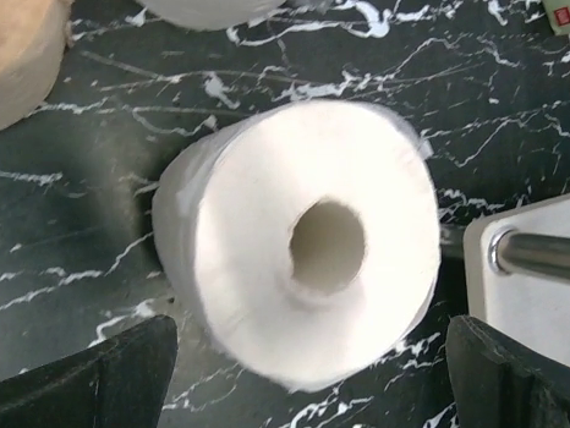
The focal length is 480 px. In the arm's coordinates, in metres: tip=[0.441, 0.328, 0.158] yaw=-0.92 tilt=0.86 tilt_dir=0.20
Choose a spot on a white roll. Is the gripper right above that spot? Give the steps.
White roll: pixel (300, 297)
Spot straight below the gripper: (270, 305)
Offset right in the picture ≈ 0.013 m
Offset up in the picture ≈ 0.002 m
Picture right, in the arm's axes = (cos(yaw), sin(yaw)) = (cos(-0.92), sin(-0.92)) = (0.606, -0.796)
Picture up, in the arm's axes = (-sin(yaw), cos(yaw)) = (0.796, 0.606)
Move = offset right × picture right + offset up × picture up = 0.013 × (0.606, -0.796) + 0.002 × (0.796, 0.606) = (0.009, -0.009) m
Goal = tip + move = (0.441, 0.328) + (0.009, -0.009) = (0.450, 0.319) m
Distance to move = √(0.009² + (-0.009)²) = 0.013 m
Lined up (within 0.02 m)? 0.013 < 0.02, so yes
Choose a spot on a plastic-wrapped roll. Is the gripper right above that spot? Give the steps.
Plastic-wrapped roll: pixel (6, 21)
Spot straight below the gripper: (270, 305)
Offset right in the picture ≈ -0.076 m
Offset up in the picture ≈ 0.085 m
Picture right, in the arm's axes = (cos(yaw), sin(yaw)) = (cos(-0.92), sin(-0.92)) = (0.606, -0.796)
Picture up, in the arm's axes = (-sin(yaw), cos(yaw)) = (0.796, 0.606)
Move = offset right × picture right + offset up × picture up = -0.076 × (0.606, -0.796) + 0.085 × (0.796, 0.606) = (0.022, 0.112) m
Goal = tip + move = (0.441, 0.328) + (0.022, 0.112) = (0.463, 0.440) m
Distance to move = √(0.022² + 0.112²) = 0.114 m
Lined up (within 0.02 m)? 0.114 ≥ 0.02, so no
